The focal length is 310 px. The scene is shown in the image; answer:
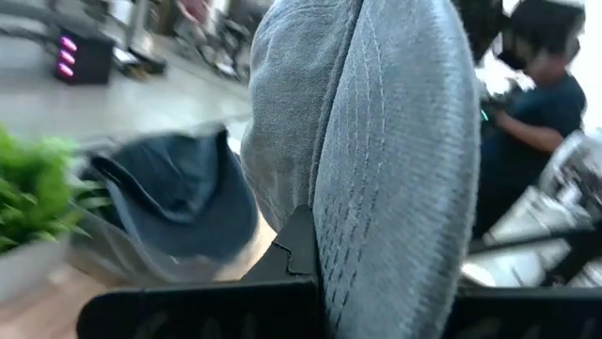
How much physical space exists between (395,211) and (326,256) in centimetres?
2.6

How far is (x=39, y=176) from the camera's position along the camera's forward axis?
10.10 inches

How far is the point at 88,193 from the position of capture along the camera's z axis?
304 mm

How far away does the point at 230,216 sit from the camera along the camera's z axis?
0.395 meters

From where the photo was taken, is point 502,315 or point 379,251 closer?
point 502,315

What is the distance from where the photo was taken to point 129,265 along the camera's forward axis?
1.052ft

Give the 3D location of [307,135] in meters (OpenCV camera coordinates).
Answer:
(0.001, -0.014, 0.114)

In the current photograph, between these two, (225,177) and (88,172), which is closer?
(88,172)

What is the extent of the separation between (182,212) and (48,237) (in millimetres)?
138

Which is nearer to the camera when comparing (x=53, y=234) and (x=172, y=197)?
(x=53, y=234)

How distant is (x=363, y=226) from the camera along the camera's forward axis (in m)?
0.067

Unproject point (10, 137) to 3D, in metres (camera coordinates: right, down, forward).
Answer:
(-0.245, -0.030, 0.253)

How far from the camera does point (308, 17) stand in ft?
0.382

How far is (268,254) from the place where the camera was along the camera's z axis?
70 millimetres

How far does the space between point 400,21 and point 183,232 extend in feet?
1.193

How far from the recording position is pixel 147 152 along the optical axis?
400mm

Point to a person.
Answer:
[536, 112]

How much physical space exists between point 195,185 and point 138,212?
0.082m
